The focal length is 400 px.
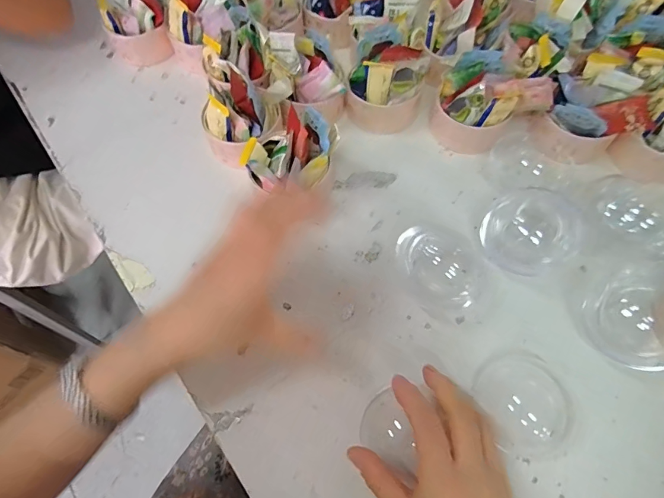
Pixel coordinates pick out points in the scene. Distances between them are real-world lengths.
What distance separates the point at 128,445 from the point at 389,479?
92.7cm

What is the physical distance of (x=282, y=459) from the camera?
0.322m

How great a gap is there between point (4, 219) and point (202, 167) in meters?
0.369

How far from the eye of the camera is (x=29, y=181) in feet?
2.040

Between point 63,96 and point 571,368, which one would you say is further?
point 63,96

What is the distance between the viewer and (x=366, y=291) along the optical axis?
0.382 metres

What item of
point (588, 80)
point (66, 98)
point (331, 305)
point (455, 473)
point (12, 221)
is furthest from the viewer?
point (12, 221)

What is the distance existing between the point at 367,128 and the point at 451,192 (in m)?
0.122

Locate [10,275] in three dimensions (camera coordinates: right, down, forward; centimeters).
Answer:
(-50.6, 4.2, 63.2)

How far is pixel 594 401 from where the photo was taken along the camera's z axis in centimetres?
33.4

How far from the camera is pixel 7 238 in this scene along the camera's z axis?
1.978ft

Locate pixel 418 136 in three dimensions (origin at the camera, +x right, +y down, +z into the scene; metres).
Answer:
(0.098, -0.129, 0.459)

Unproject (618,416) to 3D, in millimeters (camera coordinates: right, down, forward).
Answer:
(235, 137, 330)

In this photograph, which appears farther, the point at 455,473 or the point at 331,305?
the point at 331,305

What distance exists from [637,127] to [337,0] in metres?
0.356

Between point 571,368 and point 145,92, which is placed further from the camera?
point 145,92

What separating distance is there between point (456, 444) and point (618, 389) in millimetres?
170

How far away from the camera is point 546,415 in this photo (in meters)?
0.315

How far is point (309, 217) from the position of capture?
41.9cm

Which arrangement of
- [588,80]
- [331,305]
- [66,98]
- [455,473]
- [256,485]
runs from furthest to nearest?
[66,98] > [588,80] > [331,305] > [256,485] > [455,473]

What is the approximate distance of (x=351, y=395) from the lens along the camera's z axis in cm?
34.0

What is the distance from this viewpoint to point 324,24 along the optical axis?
51.3cm

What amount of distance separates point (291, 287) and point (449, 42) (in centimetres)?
32.8
